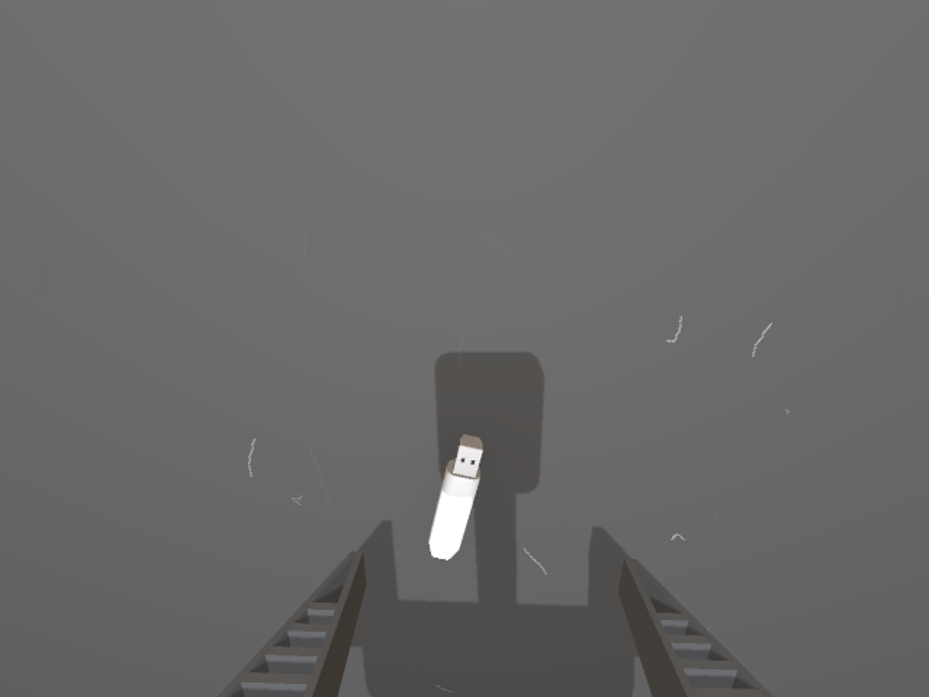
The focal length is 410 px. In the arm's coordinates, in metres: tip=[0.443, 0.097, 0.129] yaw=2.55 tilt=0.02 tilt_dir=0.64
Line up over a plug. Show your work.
Plug: pixel (456, 498)
Where the gripper would land: (489, 489)
Gap right in the picture: about -0.013 m
Gap up in the picture: about 0.005 m (as if seen from straight overhead; perspective puts the point's pixel below the landing spot)
Picture right, in the arm's axes = (cos(yaw), sin(yaw)) = (cos(2.55), sin(2.55)) = (-0.830, 0.558)
Picture up, in the arm's axes = (-sin(yaw), cos(yaw)) = (-0.558, -0.830)
Move = gap right * picture right + gap up * picture up = -0.013 * (-0.830, 0.558) + 0.005 * (-0.558, -0.830) = (0.008, -0.011) m
Goal = tip + move = (0.443, 0.097) + (0.008, -0.011) = (0.451, 0.086) m
Distance to move = sqrt(0.008^2 + (-0.011)^2) = 0.014 m
Lined up already (within 0.02 m)? 0.014 < 0.02, so yes
